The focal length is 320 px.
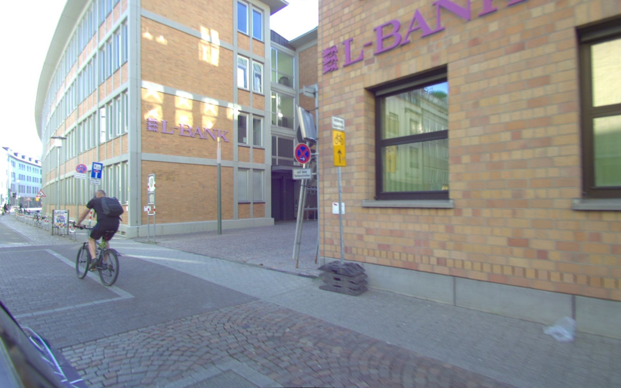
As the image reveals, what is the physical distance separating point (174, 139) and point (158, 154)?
3.61 ft

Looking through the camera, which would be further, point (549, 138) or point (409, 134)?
point (409, 134)

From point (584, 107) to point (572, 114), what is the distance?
14cm

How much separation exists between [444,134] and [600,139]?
6.17ft

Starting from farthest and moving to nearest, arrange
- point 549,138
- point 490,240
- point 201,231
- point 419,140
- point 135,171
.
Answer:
point 201,231 → point 135,171 → point 419,140 → point 490,240 → point 549,138

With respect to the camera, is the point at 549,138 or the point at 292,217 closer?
the point at 549,138

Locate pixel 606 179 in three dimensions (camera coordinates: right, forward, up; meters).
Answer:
(3.68, 3.95, 0.16)

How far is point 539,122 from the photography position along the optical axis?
13.3ft

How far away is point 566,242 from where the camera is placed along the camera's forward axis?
12.6 feet

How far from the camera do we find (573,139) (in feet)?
12.5

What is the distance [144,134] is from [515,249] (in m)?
15.0

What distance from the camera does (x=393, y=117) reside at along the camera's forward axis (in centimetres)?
611

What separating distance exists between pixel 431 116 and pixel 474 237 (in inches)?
84.1

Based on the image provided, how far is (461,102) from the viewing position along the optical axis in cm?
469

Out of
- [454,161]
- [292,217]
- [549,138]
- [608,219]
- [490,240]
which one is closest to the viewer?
[608,219]

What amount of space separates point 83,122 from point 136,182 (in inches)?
376

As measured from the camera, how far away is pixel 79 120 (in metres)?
21.5

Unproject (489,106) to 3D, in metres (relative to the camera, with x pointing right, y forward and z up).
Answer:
(2.52, 4.43, 1.15)

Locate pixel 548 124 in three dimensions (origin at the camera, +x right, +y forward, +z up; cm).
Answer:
(299, 397, 81)

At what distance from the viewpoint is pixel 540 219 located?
13.3 feet

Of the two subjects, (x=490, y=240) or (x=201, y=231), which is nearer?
(x=490, y=240)

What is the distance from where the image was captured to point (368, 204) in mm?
5729

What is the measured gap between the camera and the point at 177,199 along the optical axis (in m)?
15.8
